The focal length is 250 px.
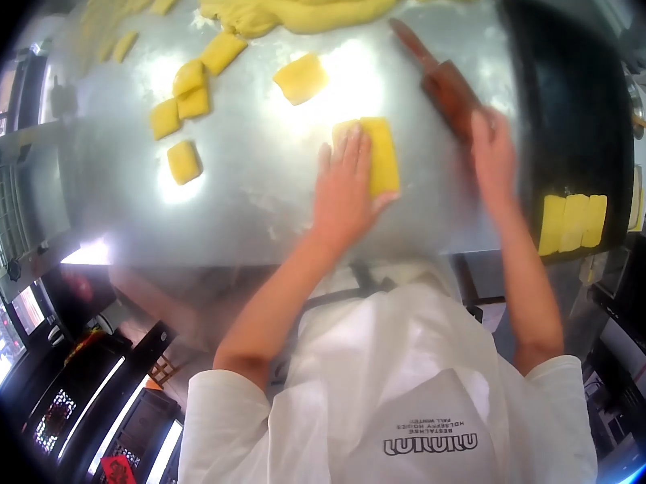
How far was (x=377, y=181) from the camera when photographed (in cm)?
35.6

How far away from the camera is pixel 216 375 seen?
253 millimetres

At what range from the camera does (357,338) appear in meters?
0.26

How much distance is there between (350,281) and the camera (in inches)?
15.84

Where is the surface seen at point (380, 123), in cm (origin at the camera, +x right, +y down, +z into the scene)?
(8.5, -18.2, 34.3)

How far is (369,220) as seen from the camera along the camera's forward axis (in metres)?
0.36

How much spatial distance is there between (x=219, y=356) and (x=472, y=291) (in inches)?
30.80

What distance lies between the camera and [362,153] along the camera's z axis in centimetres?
34.9

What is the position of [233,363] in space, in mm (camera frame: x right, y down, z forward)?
(-136, 180, 320)

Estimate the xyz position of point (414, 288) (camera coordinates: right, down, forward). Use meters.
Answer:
(0.118, 0.062, 0.303)

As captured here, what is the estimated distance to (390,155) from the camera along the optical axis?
0.36 meters

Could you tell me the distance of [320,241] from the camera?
35.4 cm

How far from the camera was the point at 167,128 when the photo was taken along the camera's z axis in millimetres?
370
